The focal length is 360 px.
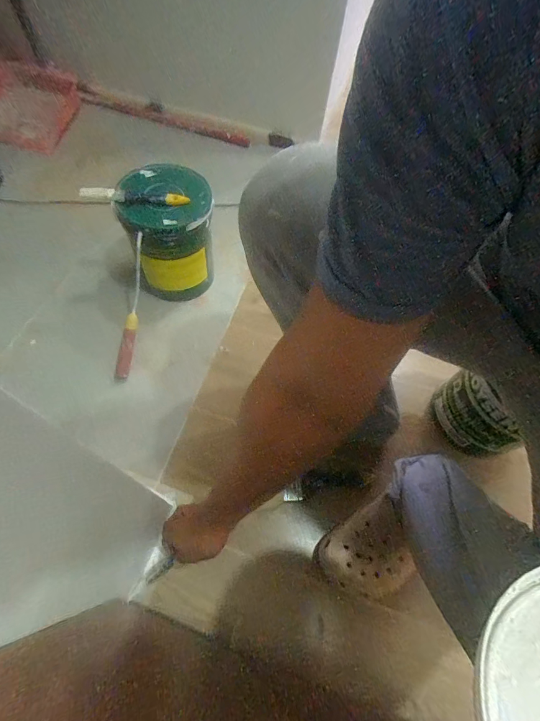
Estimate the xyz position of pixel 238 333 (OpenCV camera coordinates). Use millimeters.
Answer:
(-70, -60, 774)

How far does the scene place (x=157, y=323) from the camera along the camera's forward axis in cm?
77.5

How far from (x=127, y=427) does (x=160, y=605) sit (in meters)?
0.292

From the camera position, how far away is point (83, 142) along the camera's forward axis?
0.988 m

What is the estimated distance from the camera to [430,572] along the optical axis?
462 millimetres

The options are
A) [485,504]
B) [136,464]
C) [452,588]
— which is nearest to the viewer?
[452,588]

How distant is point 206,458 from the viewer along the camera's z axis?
25.49 inches

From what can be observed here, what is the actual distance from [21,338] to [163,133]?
2.568ft

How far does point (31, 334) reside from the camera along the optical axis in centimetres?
73.3

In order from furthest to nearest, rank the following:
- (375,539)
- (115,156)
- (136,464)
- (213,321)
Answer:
(115,156) → (213,321) → (136,464) → (375,539)

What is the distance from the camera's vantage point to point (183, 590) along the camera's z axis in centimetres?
54.8

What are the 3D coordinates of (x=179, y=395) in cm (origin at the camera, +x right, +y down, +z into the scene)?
(-17.9, 6.8, 70.5)

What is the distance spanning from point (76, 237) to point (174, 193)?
12.13 inches

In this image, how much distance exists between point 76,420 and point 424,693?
697 mm

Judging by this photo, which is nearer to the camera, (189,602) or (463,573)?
(463,573)

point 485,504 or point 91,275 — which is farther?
point 91,275

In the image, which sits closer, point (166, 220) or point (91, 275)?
point (166, 220)

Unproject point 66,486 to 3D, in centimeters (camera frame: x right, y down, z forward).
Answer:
(-36.3, 22.2, 62.7)

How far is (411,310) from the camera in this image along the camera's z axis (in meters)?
0.300

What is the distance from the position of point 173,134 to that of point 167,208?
0.616 m

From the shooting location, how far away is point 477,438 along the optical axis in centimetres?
63.4

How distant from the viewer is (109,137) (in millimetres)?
1013

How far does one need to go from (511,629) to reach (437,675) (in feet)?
1.520
